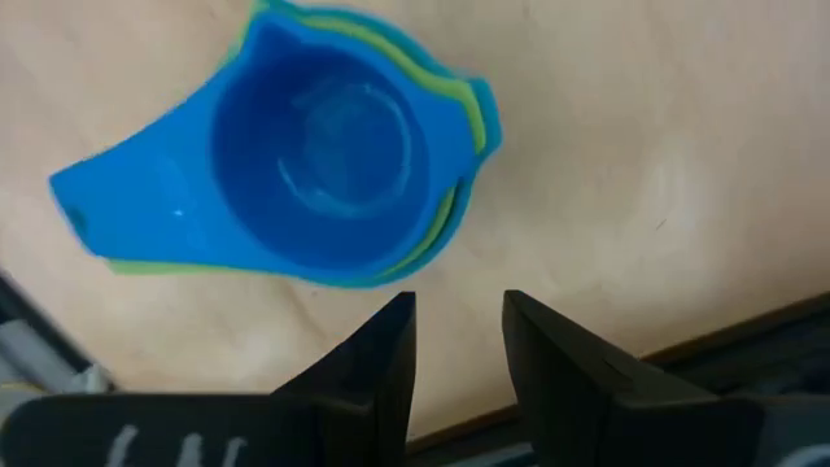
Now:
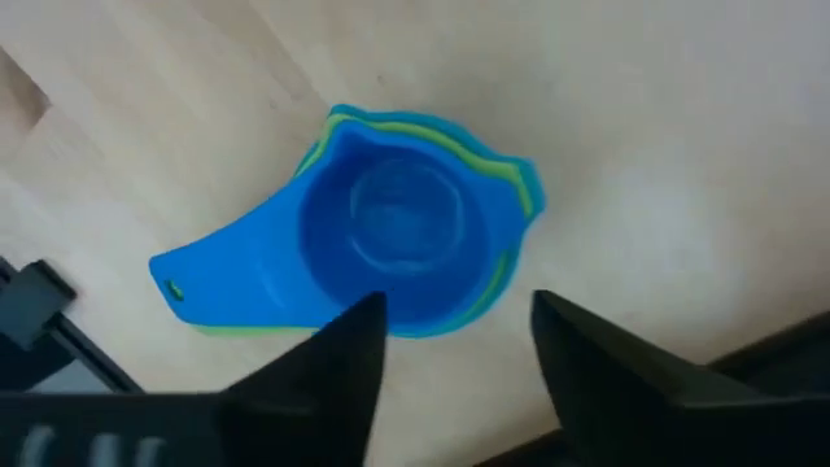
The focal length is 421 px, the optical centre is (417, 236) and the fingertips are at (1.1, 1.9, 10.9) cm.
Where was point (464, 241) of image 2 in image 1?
[409, 181]
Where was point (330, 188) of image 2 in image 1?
[253, 99]
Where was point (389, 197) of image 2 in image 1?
[328, 121]
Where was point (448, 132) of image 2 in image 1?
[392, 39]
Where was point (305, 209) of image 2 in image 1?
[221, 122]
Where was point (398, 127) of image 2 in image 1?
[331, 24]
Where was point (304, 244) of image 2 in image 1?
[220, 167]
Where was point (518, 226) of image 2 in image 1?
[467, 159]
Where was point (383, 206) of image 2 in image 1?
[320, 133]
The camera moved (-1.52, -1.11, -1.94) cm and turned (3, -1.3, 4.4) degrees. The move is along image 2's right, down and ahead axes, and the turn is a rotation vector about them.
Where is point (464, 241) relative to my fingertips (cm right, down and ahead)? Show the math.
Same point in image 1: (409, 181)
Lens distortion: small
With the camera's turn undone = (409, 181) rotated by (-3, 1.3, -4.4) degrees = (415, 204)
Shift in x = 415 - 464 = -49 px
Pixels from centre = 415 - 417 = -2 px
Depth = (focal length × move right - pixels from centre × move ahead) / shift = (421 × (-1.52) - (-2) × (-1.94)) / (-49) = (-639.92 - 3.88) / (-49) = -643.8 / (-49) = 13.1 cm
Right of the camera = (x - centre x) × depth / focal length = (464 - 417) × 13.1 / 421 = 1.5 cm
Down from the camera = (y - centre y) × depth / focal length = (241 - 236) × 13.1 / 421 = 0.2 cm
Offset = (right, down, depth) - fingertips = (1.5, 0.2, 13.1) - (1.1, 1.9, 10.9) = (0.4, -1.7, 2.2) cm
Between the fingers? no
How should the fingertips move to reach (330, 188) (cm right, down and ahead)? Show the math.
Same point in image 1: (253, 99)
Lens distortion: small
With the camera's turn undone = (253, 99) rotated by (-3, 1.3, -4.4) degrees = (257, 136)
Shift in x = 257 - 330 = -73 px
Pixels from centre = 257 - 417 = -160 px
Depth = (focal length × move right - pixels from centre × move ahead) / shift = (421 × (-1.52) - (-160) × (-1.94)) / (-73) = (-639.92 - 310.4) / (-73) = -950.32 / (-73) = 13.0 cm
Right of the camera = (x - centre x) × depth / focal length = (330 - 417) × 13.0 / 421 = -2.7 cm
Down from the camera = (y - centre y) × depth / focal length = (188 - 236) × 13.0 / 421 = -1.5 cm
Offset = (right, down, depth) - fingertips = (-2.7, -1.5, 13.0) - (1.1, 1.9, 10.9) = (-3.8, -3.4, 2.1) cm
Between the fingers? no
